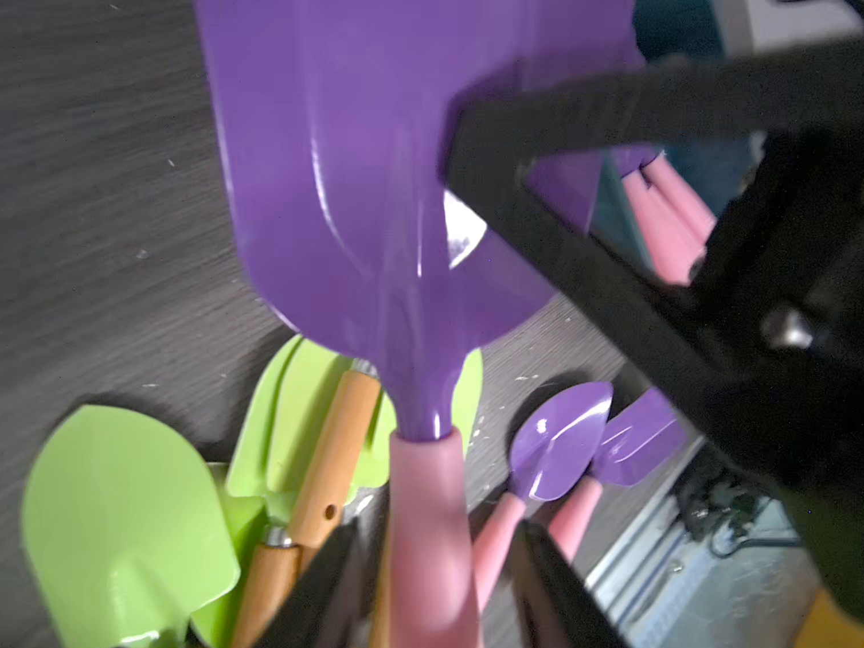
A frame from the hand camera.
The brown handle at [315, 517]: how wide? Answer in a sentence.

A grasp on the brown handle at [315, 517] requires a jaw opening of about 2 cm.

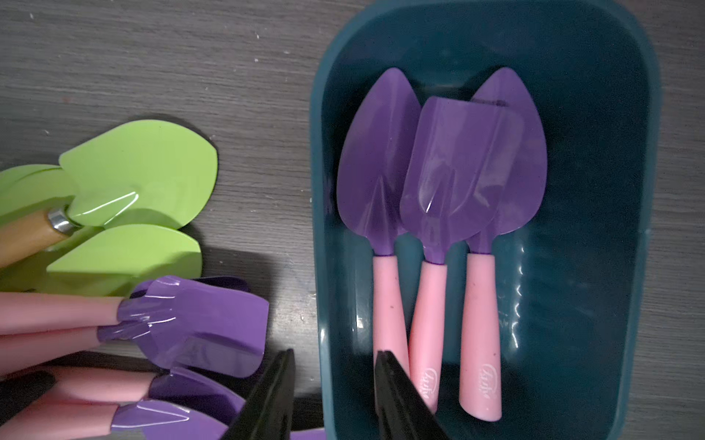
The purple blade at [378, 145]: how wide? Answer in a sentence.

A grasp on the purple blade at [378, 145] requires a jaw opening of about 4 cm.

